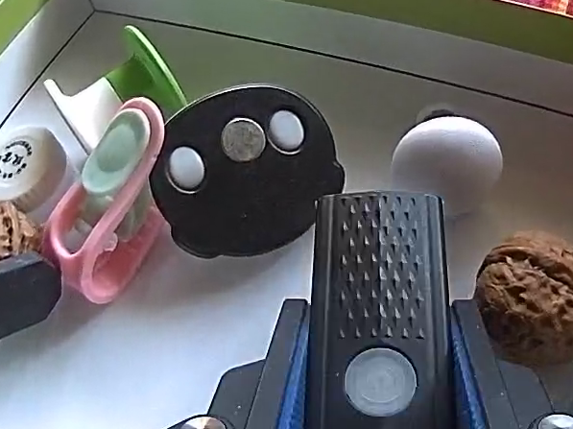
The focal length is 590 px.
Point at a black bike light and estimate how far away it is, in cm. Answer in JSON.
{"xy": [383, 343], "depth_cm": 10.3}
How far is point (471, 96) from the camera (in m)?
0.164
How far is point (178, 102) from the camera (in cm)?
14.3
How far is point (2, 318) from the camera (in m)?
0.110
